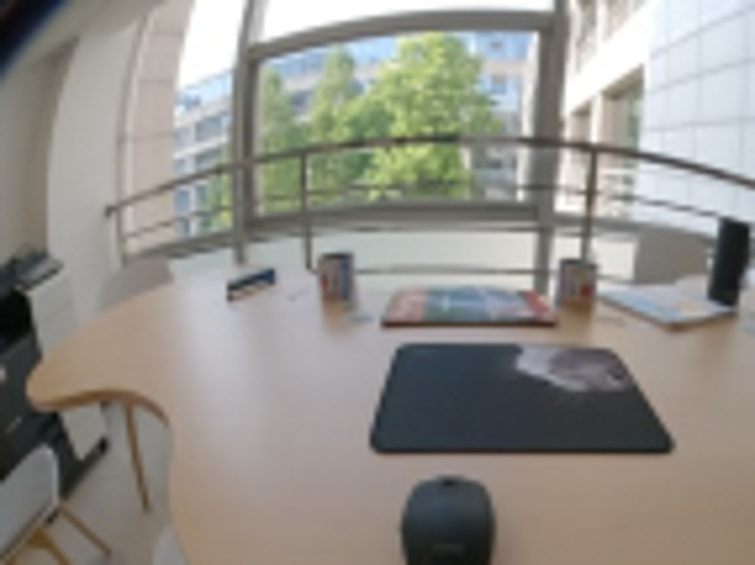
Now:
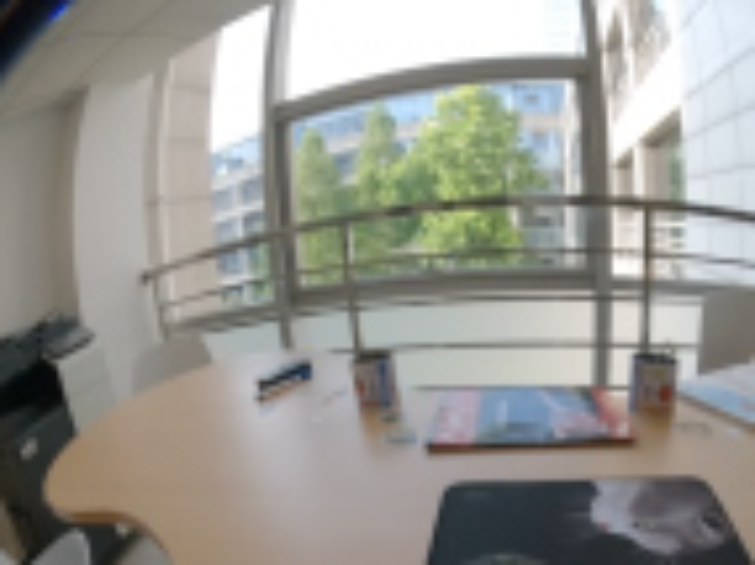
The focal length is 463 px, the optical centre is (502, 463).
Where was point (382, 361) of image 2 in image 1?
[345, 260]
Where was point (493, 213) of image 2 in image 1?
[445, 153]
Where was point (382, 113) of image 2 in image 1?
[343, 55]
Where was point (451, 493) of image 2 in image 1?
[402, 350]
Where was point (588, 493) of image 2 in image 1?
[515, 352]
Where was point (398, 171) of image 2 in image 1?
[354, 110]
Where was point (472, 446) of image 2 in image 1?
[420, 322]
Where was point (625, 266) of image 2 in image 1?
[569, 204]
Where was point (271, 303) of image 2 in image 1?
[229, 230]
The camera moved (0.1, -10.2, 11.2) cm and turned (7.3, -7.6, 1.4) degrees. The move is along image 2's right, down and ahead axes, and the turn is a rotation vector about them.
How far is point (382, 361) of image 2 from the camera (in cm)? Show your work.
Match in image 1: (345, 260)
Lens distortion: too large to triangulate
Estimated depth ≈ 70.3 cm
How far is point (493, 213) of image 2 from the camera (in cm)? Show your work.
Match in image 1: (445, 153)
Lens distortion: too large to triangulate
Estimated depth ≈ 177.9 cm
